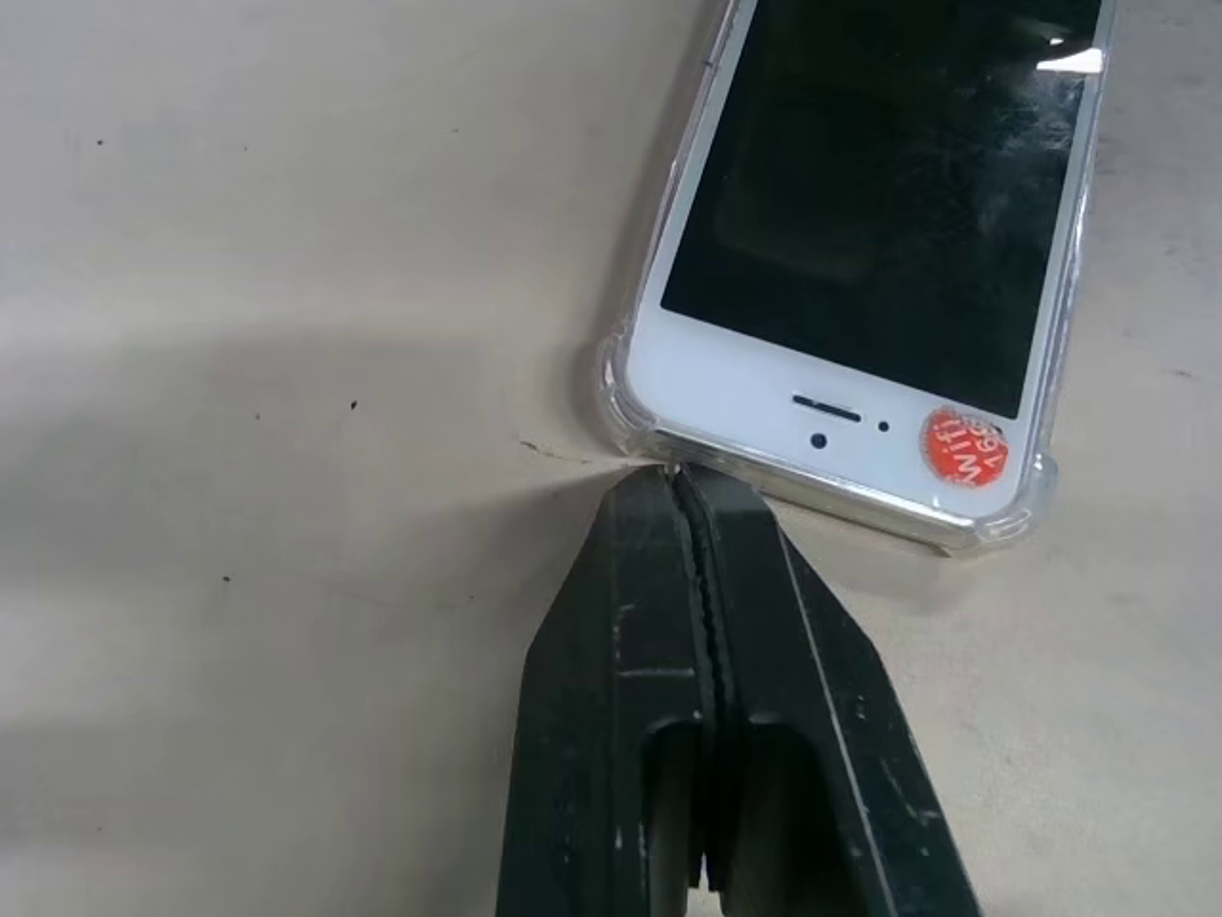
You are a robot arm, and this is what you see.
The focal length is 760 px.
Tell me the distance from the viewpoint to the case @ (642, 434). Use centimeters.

~9.9 cm

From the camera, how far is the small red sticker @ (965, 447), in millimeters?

~99 mm

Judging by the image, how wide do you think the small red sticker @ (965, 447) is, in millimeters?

~12 mm

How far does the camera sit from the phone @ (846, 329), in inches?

~4.0 in

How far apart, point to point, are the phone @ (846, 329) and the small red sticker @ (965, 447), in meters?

~0.022 m

